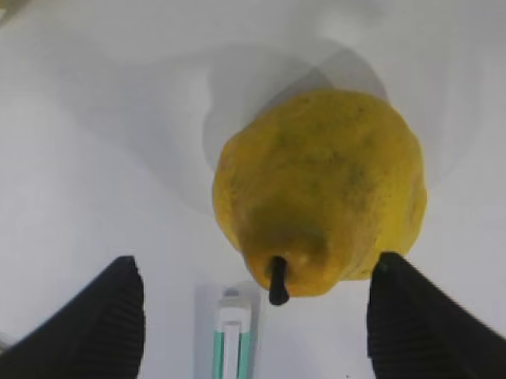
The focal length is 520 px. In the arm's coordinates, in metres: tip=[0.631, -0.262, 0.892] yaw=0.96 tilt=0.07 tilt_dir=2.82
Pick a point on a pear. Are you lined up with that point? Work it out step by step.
Pear: at (321, 194)
Going straight down, the gripper lands at: (252, 230)
Offset right in the image ≈ 0.020 m
Offset up in the image ≈ 0.007 m
Image right, in the arm's axes = (cos(yaw), sin(yaw)) = (cos(0.96), sin(0.96)) = (0.574, 0.819)
Image up, in the arm's axes = (-sin(yaw), cos(yaw)) = (-0.819, 0.574)
Move = offset right × image right + offset up × image up = 0.020 × (0.574, 0.819) + 0.007 × (-0.819, 0.574) = (0.006, 0.020) m
Goal = tip + move = (0.631, -0.262) + (0.006, 0.020) = (0.637, -0.242) m
Length of the move = √(0.006² + 0.020²) = 0.021 m
Lined up (within 0.02 m)? 0.021 ≥ 0.02, so no
